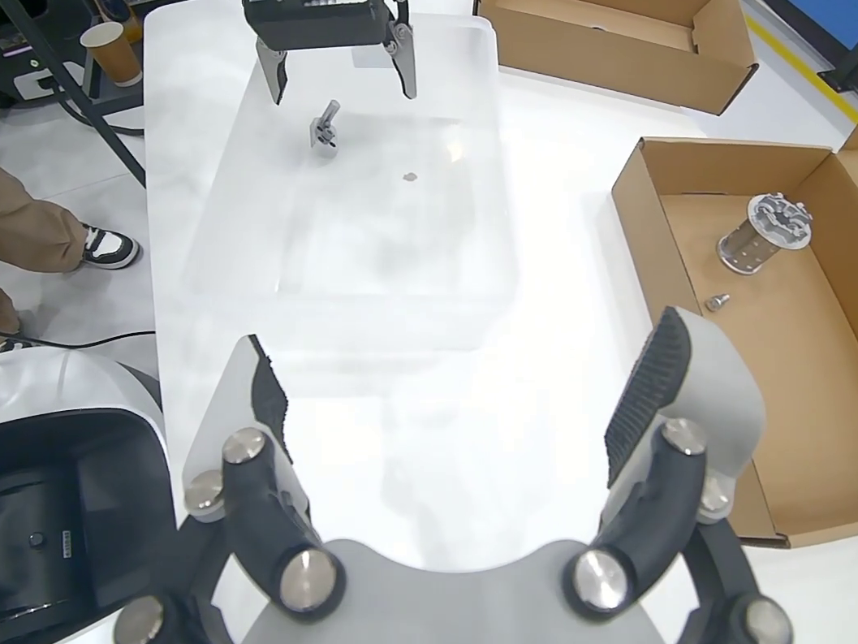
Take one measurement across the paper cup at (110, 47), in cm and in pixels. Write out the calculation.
Physical span ≈ 13.2 cm
Opposite edges: (95, 25), (136, 84)
Span in the image = √((136 − 95)² + (84 − 25)²) = 72 px
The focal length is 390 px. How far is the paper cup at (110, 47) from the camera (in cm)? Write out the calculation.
Depth = focal length × physical span ÷ span in the image = 390 × 13.2 ÷ 72 = 71.5 cm
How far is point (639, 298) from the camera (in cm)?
34.8
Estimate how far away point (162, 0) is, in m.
0.813
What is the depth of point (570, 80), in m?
0.482
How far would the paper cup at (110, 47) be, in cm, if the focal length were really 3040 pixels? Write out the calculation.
Depth = focal length × physical span ÷ span in the image = 3040 × 13.2 ÷ 72 = 557.3 cm
